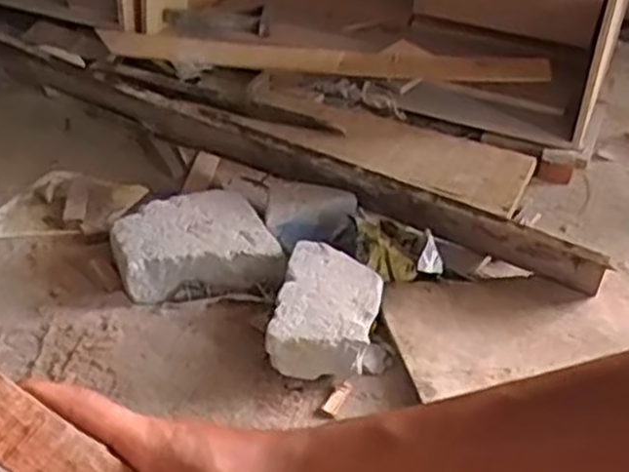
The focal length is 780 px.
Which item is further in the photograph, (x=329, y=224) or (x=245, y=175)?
(x=245, y=175)

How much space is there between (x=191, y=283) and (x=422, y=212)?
0.330 meters

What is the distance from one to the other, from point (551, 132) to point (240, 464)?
1.163m

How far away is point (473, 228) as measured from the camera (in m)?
1.054

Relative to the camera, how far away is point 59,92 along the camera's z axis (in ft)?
4.776

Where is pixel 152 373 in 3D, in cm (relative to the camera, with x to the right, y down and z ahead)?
(-19.4, 16.5, 93.8)

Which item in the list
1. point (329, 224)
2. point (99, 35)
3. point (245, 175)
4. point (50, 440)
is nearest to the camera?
point (50, 440)

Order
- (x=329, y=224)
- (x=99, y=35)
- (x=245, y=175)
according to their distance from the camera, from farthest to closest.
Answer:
1. (x=99, y=35)
2. (x=245, y=175)
3. (x=329, y=224)

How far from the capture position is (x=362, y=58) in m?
1.480

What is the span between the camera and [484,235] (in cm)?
105.5

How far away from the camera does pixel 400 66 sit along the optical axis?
1.482 m

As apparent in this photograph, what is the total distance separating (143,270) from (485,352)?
443mm

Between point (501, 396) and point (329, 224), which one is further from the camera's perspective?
point (329, 224)

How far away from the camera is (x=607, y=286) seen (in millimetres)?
1070

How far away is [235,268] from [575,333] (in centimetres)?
45.4

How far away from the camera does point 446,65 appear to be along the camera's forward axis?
148.7 cm

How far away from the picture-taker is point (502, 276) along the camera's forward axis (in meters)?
1.109

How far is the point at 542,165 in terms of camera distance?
1349 millimetres

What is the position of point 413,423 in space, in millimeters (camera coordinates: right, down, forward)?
(48, 91, 374)

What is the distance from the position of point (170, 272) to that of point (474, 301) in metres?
0.403

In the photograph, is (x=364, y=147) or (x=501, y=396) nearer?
(x=501, y=396)

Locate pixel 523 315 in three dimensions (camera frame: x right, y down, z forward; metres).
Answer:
(0.277, 0.105, 1.022)

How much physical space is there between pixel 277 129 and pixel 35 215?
43.1 cm
